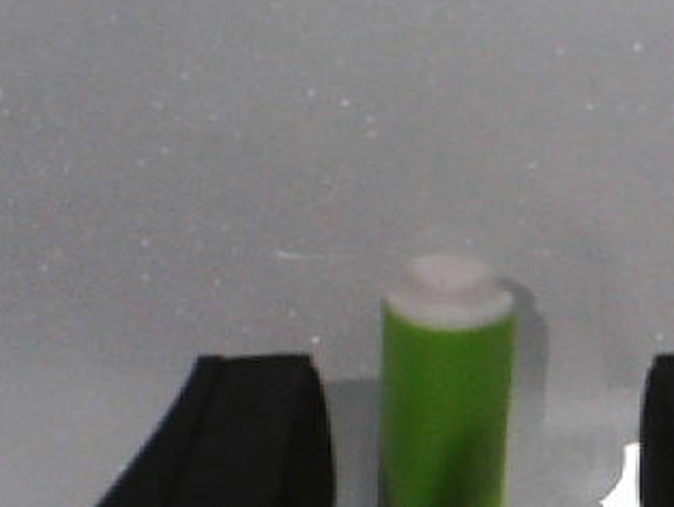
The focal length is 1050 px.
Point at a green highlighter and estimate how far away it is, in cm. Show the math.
Location: (449, 312)
Endpoints: (380, 472), (502, 476)
Size in pixels = sqrt((502 - 380)**2 + (476 - 472)**2) = 122 px
True size ~ 1.4 cm
Depth = focal length * true size / size in pixels = 1050 * 1.4 / 122 = 12.0 cm
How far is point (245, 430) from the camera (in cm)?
9.5
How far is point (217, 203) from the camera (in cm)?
13.2
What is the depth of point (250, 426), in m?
0.095
